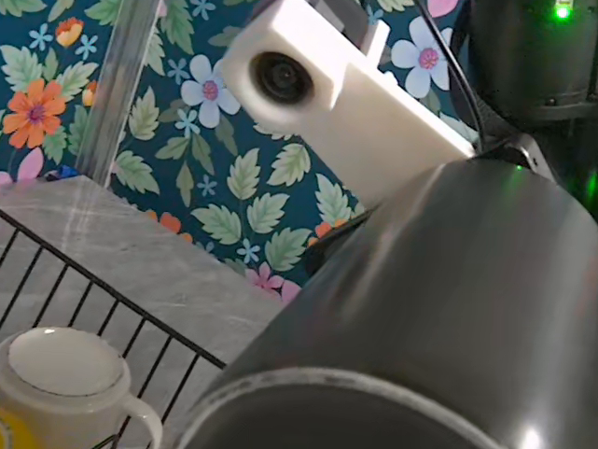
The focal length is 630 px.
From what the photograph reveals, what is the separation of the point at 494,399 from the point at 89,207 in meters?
0.809

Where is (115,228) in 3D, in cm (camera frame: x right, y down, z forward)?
(-21.5, 0.5, 83.5)

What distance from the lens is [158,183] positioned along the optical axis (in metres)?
0.956

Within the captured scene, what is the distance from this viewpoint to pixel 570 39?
241 mm

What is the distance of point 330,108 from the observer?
208 millimetres

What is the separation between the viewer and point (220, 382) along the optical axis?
113 millimetres

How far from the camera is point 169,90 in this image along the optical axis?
3.000 feet

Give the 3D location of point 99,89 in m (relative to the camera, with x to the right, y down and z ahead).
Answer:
(-0.256, -0.170, 0.920)

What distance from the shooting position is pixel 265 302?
81.0cm

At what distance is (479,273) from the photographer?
123mm

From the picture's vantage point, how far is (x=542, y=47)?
24.3 centimetres

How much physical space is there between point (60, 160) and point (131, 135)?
94 millimetres

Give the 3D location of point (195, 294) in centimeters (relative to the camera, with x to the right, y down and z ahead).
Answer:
(-11.2, 7.7, 77.4)

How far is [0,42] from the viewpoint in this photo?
0.767 metres
